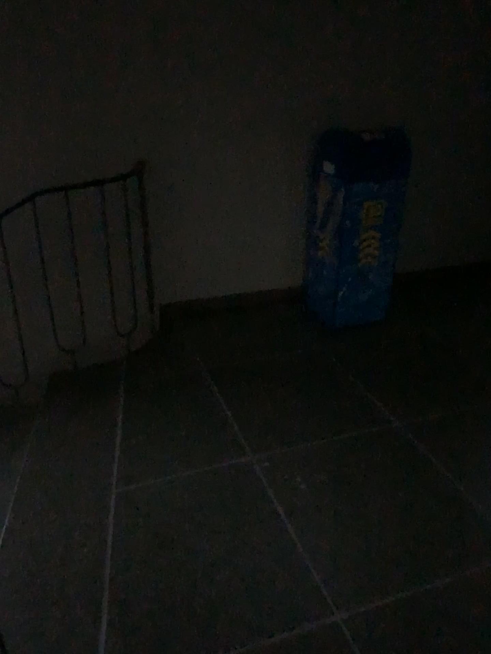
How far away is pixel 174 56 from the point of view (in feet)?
9.25

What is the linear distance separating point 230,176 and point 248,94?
0.45 metres

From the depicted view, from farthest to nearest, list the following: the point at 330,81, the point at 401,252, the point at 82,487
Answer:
the point at 401,252
the point at 330,81
the point at 82,487

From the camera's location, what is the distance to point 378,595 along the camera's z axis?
1621mm

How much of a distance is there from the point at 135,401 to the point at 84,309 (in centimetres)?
84

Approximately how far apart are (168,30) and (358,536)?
8.18 ft

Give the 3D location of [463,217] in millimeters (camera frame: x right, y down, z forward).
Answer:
(1544, -727, 3873)

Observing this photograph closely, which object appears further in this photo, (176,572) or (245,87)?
(245,87)

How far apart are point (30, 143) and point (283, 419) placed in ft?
6.07

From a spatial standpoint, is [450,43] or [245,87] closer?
[245,87]

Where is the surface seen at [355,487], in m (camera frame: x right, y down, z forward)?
(0.41, 0.62, 2.03)

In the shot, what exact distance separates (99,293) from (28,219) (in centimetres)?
55

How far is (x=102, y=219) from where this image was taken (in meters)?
2.71

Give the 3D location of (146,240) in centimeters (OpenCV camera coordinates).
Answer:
(-56, -45, 308)

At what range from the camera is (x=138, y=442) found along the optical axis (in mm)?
2271

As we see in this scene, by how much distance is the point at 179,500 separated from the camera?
1973 millimetres

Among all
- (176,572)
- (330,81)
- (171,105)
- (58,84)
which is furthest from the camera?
(330,81)

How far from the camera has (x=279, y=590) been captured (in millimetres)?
1638

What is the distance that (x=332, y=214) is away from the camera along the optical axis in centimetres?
289

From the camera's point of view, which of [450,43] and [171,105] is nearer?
[171,105]

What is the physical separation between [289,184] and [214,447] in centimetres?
177

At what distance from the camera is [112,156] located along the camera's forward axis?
2.91m

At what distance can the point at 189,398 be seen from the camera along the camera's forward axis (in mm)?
2553
